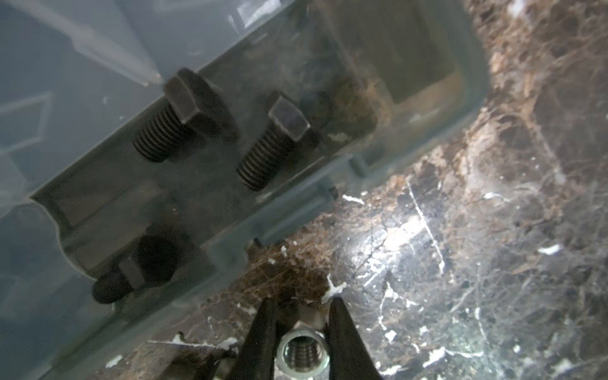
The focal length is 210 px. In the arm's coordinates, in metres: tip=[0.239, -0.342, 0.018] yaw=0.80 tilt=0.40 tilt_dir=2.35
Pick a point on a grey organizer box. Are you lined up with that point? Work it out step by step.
Grey organizer box: at (74, 219)
Spot straight below the gripper: (300, 313)
Offset right in the picture: about -0.101 m
Offset up in the picture: about 0.039 m
Picture right, in the arm's axes = (cos(yaw), sin(yaw)) = (cos(0.80), sin(0.80)) = (0.697, 0.717)
Picture up, in the arm's axes = (-sin(yaw), cos(yaw)) = (-0.717, 0.697)
Move = offset right * picture right + offset up * picture up = -0.101 * (0.697, 0.717) + 0.039 * (-0.717, 0.697) = (-0.098, -0.045) m
Goal = tip + move = (0.239, -0.342) + (-0.098, -0.045) = (0.141, -0.387) m
Length of the move = sqrt((-0.098)^2 + (-0.045)^2) = 0.108 m
Lined up (within 0.02 m)? 0.108 >= 0.02, so no
